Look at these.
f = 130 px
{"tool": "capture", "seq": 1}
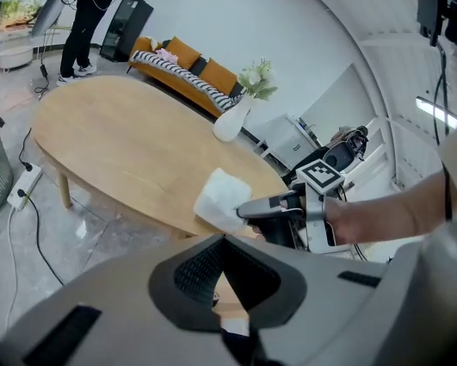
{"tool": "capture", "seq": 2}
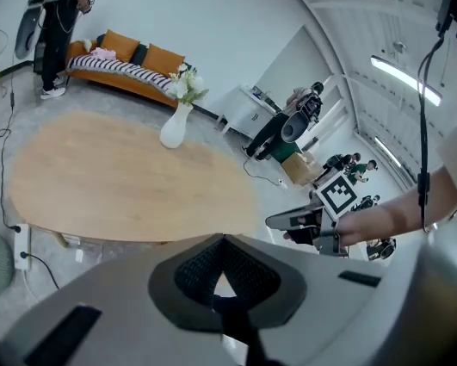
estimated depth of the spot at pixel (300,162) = 264 cm
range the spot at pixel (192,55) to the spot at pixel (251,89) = 113 cm
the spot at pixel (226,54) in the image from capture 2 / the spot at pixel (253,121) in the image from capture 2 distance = 119 cm
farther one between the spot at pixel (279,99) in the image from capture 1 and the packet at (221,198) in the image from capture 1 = the spot at pixel (279,99) in the image from capture 1
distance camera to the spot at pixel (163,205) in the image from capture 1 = 22 cm
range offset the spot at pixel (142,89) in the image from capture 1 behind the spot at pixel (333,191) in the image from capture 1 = 18 cm
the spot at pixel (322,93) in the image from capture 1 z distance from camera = 172 cm
